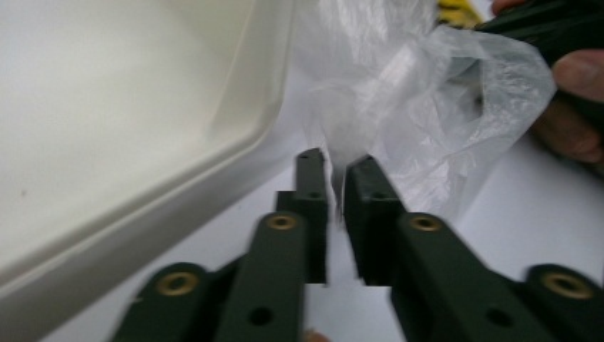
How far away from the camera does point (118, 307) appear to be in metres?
0.09

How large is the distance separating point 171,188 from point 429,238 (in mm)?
85

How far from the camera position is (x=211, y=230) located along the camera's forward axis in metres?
0.11

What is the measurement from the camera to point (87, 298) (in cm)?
9.1

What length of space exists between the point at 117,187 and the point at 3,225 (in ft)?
0.10

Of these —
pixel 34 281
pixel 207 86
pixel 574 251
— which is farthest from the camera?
pixel 574 251

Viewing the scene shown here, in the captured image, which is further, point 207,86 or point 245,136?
point 207,86

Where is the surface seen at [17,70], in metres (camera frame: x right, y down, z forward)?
(-0.113, -0.040, 0.122)

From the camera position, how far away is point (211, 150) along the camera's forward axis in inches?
4.93

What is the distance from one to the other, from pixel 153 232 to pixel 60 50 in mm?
95

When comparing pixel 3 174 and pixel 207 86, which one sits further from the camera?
pixel 207 86

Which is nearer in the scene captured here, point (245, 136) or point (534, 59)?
point (245, 136)

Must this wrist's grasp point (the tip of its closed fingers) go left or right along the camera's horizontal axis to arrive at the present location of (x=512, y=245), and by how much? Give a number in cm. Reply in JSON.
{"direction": "right", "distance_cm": 9.9}

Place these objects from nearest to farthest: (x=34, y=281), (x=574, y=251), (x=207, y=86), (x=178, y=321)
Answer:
1. (x=178, y=321)
2. (x=34, y=281)
3. (x=207, y=86)
4. (x=574, y=251)

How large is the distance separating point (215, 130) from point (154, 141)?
0.081 feet

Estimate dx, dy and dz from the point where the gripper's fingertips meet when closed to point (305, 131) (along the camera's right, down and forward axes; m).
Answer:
(-0.008, -0.021, 0.041)

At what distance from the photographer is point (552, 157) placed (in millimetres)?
217

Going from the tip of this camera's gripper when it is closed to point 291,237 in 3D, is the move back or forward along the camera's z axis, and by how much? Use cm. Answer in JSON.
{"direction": "back", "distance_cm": 4.3}

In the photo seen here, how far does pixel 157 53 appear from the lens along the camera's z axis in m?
0.15

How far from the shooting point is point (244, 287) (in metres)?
0.06

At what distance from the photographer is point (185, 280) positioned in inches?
2.42

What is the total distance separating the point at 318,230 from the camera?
3.11 inches

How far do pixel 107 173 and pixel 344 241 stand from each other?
9.0 centimetres

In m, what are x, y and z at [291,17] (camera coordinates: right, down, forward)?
(-0.003, -0.046, 0.092)

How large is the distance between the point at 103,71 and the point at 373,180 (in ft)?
0.41

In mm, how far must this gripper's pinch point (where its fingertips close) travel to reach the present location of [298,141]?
41

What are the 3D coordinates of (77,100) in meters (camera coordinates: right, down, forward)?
(-0.090, -0.028, 0.123)
